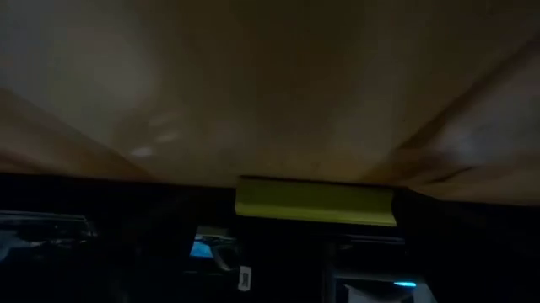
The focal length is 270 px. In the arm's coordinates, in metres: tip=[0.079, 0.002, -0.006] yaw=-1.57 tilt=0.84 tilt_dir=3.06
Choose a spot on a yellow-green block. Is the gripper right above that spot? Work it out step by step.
Yellow-green block: pixel (315, 202)
Going straight down, the gripper lands at: (296, 201)
Gap right in the image ≈ 0.007 m
Gap up in the image ≈ 0.001 m
Image right, in the arm's axes = (cos(yaw), sin(yaw)) = (cos(-1.57), sin(-1.57)) = (0.001, -1.000)
Image up, in the arm's axes = (-sin(yaw), cos(yaw)) = (1.000, 0.001)
Move = gap right * image right + gap up * image up = 0.007 * (0.001, -1.000) + 0.001 * (1.000, 0.001) = (0.001, -0.007) m
New position = tip + move = (0.079, 0.002) + (0.001, -0.007) = (0.080, -0.005) m
Distance to move = sqrt(0.001^2 + (-0.007)^2) = 0.007 m
Lined up (within 0.02 m)? 0.007 < 0.02, so yes
